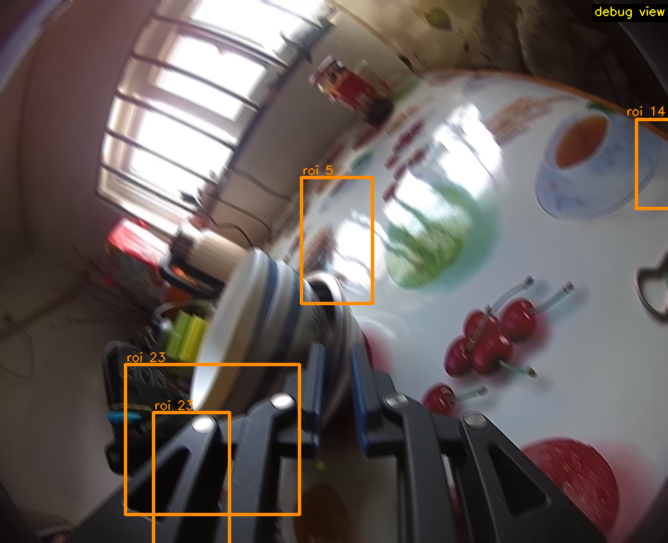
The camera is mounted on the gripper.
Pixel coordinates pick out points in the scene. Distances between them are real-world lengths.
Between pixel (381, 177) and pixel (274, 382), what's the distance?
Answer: approx 0.233 m
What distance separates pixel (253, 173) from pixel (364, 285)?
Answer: Somewhere around 0.634 m.
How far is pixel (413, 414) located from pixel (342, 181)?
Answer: They're about 0.361 m apart.
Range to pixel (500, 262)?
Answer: About 0.106 m.
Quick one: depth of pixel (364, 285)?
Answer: It's 0.201 m away.
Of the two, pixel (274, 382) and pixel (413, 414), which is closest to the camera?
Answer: Pixel (413, 414), I think.
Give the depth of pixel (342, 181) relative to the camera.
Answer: I'd estimate 0.372 m.
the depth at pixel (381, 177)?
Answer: It's about 0.260 m away.
